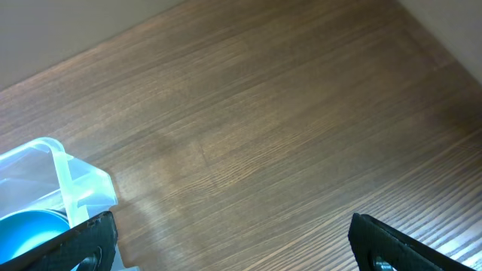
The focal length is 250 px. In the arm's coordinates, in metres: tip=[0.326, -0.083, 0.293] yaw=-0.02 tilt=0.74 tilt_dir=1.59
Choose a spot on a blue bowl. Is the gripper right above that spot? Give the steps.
Blue bowl: at (28, 226)
Going straight down, the gripper lands at: (245, 215)
Offset right in the picture ~ -0.312 m
Offset up in the picture ~ -0.019 m
Picture right, in the arm's axes = (cos(yaw), sin(yaw)) = (cos(-0.02), sin(-0.02)) = (1.000, -0.020)
Picture up, in the arm's axes = (-sin(yaw), cos(yaw)) = (0.020, 1.000)
Move = offset right * picture right + offset up * picture up = -0.312 * (1.000, -0.020) + (-0.019) * (0.020, 1.000) = (-0.312, -0.013) m
New position = tip + move = (0.326, -0.083) + (-0.312, -0.013) = (0.014, -0.096) m
Length of the move = sqrt((-0.312)**2 + (-0.013)**2) = 0.312 m
Lined up (within 0.02 m)? 0.312 >= 0.02, so no
